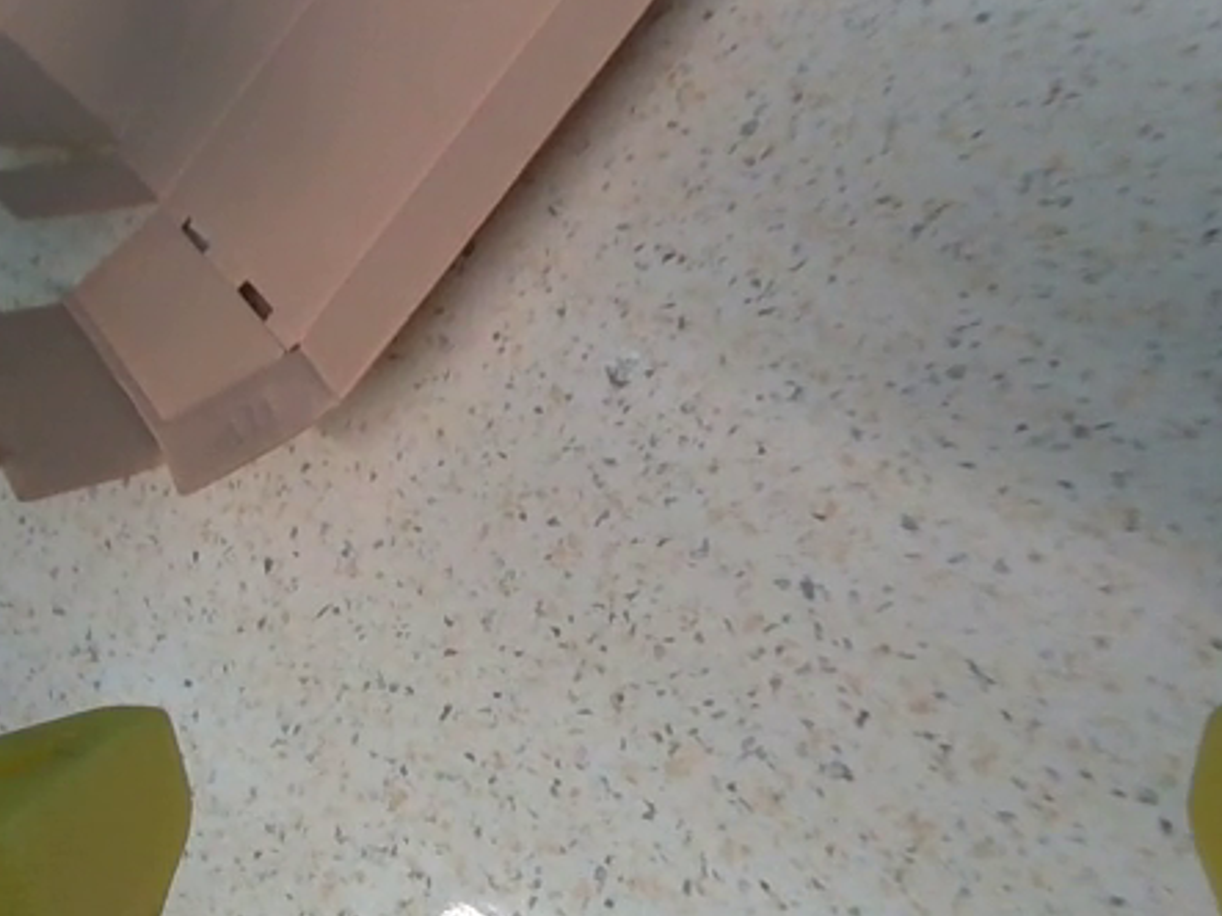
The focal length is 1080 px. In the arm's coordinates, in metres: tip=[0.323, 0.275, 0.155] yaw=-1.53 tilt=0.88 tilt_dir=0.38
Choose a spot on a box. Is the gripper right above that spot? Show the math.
Box: pixel (307, 75)
Going straight down, the gripper lands at: (952, 754)
Error right in the picture ≈ -0.187 m
Error up in the picture ≈ 0.210 m
Picture right, in the arm's axes = (cos(yaw), sin(yaw)) = (cos(-1.53), sin(-1.53)) = (0.041, -0.999)
Picture up, in the arm's axes = (-sin(yaw), cos(yaw)) = (0.999, 0.041)
Move = error right × picture right + error up × picture up = -0.187 × (0.041, -0.999) + 0.210 × (0.999, 0.041) = (0.202, 0.195) m
Target = tip + move = (0.323, 0.275) + (0.202, 0.195) = (0.525, 0.470) m
Distance to move = √(0.202² + 0.195²) = 0.281 m
Lined up (within 0.02 m)? 0.281 ≥ 0.02, so no
